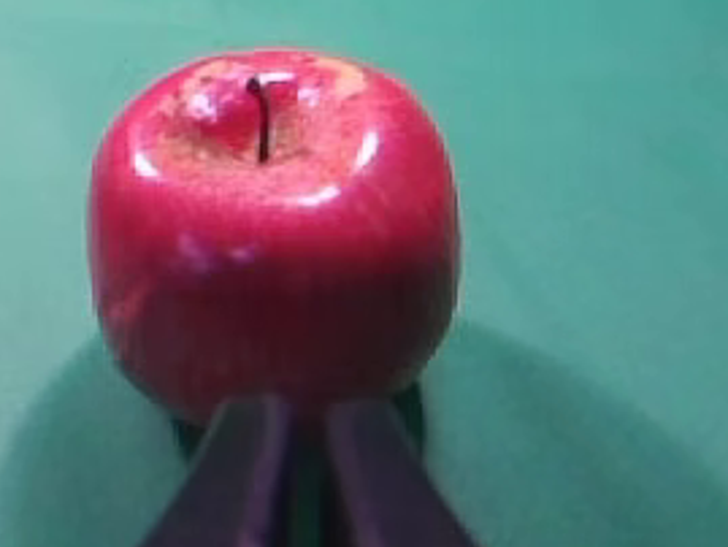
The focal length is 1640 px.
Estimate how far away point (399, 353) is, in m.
0.253
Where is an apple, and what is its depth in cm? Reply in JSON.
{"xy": [271, 196], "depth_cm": 24.5}
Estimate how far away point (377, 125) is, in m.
0.258
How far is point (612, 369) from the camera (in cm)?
32.8
